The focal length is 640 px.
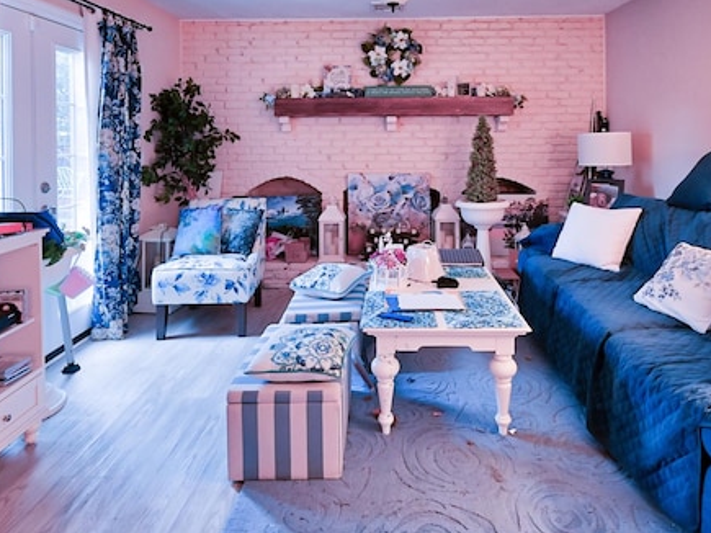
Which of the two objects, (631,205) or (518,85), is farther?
(518,85)

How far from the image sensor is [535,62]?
5506 mm

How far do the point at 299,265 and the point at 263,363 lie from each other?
3.28m

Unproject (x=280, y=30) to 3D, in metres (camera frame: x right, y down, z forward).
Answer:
(-0.66, -2.07, 5.58)

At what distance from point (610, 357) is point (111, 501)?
1981 millimetres

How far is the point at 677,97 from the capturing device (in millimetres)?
4205

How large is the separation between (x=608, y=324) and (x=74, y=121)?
3.35 m

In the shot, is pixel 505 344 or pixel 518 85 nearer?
pixel 505 344

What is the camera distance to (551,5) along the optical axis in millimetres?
5075

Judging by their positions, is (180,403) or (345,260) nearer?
(180,403)

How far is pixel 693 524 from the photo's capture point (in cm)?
191

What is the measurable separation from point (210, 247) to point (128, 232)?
1.82 ft

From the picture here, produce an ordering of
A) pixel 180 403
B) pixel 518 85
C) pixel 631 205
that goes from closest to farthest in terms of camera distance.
pixel 180 403
pixel 631 205
pixel 518 85

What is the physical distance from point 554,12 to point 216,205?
325 cm

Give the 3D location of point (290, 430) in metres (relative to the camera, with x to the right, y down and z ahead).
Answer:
(-0.24, 0.60, 2.35)

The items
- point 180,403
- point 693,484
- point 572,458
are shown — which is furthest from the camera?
point 180,403

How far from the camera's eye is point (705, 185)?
348cm

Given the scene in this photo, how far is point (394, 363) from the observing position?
8.72ft

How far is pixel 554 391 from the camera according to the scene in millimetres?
3202

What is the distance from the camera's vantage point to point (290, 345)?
2.47 m

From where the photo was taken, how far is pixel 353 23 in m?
5.54

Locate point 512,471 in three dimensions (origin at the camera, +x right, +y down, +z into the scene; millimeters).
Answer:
(595, 776, 2406)

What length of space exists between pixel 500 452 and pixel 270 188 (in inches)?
149
